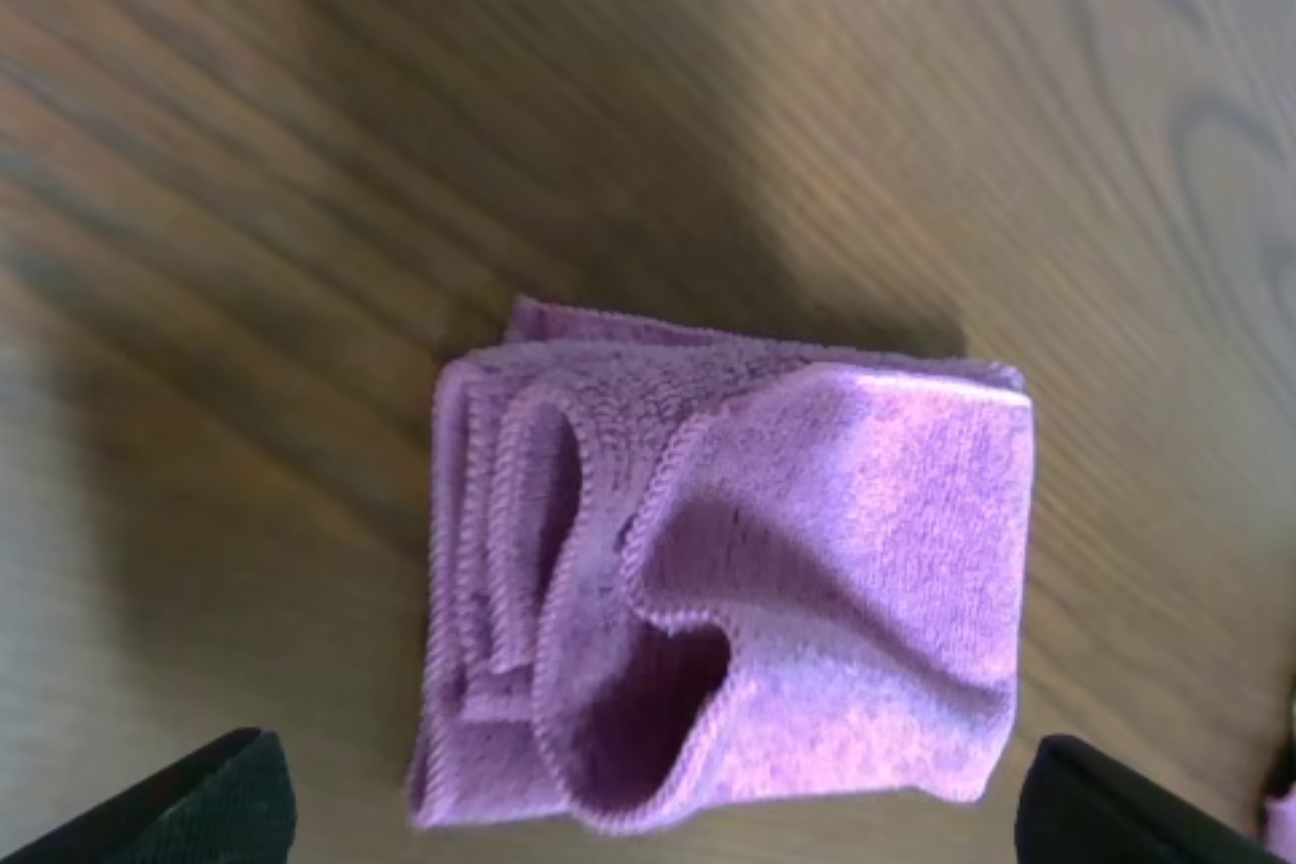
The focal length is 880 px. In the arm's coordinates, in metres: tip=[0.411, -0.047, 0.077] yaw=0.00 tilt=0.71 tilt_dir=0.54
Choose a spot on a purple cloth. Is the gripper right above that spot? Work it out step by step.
Purple cloth: pixel (733, 505)
Spot straight below the gripper: (360, 599)
Gap right in the image ≈ 0.061 m
Gap up in the image ≈ 0.018 m
Image right, in the arm's axes = (cos(yaw), sin(yaw)) = (cos(0.00), sin(0.00)) = (1.000, 0.000)
Image up, in the arm's axes = (-sin(yaw), cos(yaw)) = (0.000, 1.000)
Move = gap right × image right + gap up × image up = 0.061 × (1.000, 0.000) + 0.018 × (0.000, 1.000) = (0.061, 0.018) m
New position = tip + move = (0.411, -0.047) + (0.061, 0.018) = (0.472, -0.029) m
Length of the move = √(0.061² + 0.018²) = 0.064 m
Lined up (within 0.02 m)? 0.064 ≥ 0.02, so no
